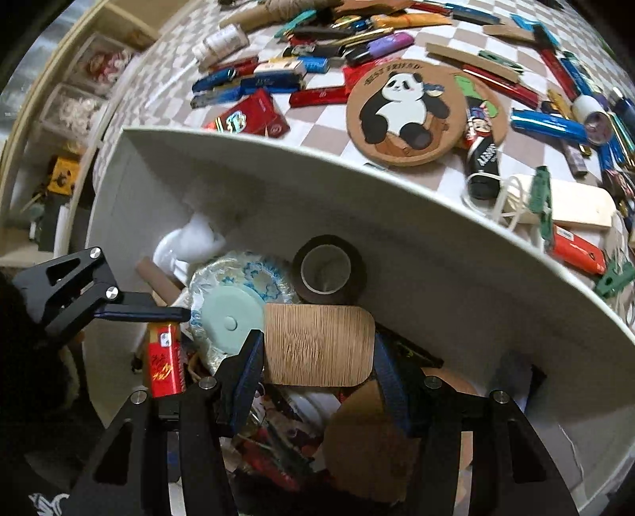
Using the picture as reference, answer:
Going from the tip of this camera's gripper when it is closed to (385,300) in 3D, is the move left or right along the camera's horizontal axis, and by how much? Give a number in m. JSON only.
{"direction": "right", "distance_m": 0.041}

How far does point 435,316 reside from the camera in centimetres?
14.1

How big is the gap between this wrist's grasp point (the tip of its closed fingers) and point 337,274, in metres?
0.038

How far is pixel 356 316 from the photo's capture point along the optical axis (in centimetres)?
11.7

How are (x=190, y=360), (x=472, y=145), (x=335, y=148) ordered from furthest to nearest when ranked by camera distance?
(x=335, y=148) > (x=190, y=360) > (x=472, y=145)

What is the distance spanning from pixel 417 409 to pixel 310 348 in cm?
6.2

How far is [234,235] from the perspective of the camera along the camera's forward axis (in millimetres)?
173

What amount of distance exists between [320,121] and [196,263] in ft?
0.520

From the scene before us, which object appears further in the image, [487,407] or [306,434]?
[306,434]

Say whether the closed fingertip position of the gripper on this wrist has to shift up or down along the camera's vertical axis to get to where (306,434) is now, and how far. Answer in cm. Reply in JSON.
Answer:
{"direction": "down", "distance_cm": 6.4}

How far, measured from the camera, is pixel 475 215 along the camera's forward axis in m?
0.037

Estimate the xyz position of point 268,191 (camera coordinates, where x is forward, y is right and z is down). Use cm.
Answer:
(17.9, -4.0, -6.3)

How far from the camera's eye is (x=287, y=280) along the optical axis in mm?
154

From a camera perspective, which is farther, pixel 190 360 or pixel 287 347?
pixel 190 360

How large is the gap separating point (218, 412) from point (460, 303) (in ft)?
0.468

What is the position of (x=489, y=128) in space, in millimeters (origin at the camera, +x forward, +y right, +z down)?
(122, 123, -104)

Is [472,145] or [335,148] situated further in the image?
[335,148]

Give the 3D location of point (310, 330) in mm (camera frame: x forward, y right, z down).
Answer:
(117, -5, 28)

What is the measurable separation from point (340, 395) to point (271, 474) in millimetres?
86

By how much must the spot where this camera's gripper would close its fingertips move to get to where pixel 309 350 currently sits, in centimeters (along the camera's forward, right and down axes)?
(-1.3, -0.6, 0.1)

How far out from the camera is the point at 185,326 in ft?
0.587

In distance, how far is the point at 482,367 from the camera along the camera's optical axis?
0.128 metres

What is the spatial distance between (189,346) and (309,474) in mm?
141

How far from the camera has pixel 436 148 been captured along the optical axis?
13.6 cm

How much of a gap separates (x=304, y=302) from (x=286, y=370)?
1.82 inches

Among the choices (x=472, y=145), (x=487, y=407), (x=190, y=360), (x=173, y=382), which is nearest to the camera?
(x=487, y=407)

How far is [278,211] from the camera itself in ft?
0.580
